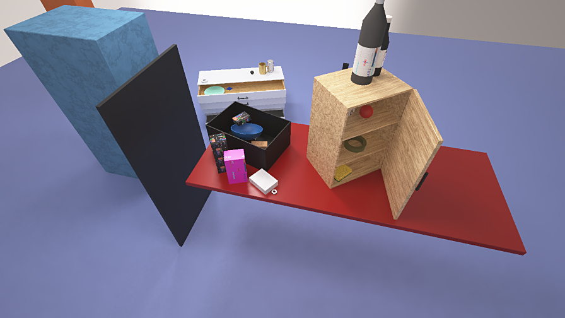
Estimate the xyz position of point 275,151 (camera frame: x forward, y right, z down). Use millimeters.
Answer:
(1426, -35, -39)

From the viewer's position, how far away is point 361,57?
3.379 ft

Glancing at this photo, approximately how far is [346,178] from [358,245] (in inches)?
35.30

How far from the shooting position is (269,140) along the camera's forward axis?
159.4cm

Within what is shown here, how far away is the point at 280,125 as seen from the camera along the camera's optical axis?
1511 millimetres

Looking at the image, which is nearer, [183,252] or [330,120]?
[330,120]

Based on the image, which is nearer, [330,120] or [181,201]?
[330,120]

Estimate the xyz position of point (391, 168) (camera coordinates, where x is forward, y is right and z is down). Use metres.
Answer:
(1.276, 0.524, 0.047)

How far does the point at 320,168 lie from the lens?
137.4cm

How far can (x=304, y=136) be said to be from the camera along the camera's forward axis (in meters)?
1.623

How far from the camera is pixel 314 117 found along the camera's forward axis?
49.37 inches

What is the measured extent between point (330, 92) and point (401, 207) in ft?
1.905

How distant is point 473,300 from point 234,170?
5.933 ft

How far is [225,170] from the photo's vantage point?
1414 millimetres

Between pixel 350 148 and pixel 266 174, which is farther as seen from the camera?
pixel 266 174

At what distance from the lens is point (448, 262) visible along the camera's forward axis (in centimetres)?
194.9

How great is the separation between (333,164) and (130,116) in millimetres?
996

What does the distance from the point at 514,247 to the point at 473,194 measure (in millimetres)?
277

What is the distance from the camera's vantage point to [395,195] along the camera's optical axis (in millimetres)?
1222

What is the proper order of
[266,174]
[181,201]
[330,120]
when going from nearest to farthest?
[330,120] < [266,174] < [181,201]

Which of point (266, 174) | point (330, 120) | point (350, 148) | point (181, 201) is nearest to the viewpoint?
point (330, 120)

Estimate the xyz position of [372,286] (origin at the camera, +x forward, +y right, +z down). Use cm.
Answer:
(183.5, 62.3, 87.4)

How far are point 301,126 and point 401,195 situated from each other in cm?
75.7
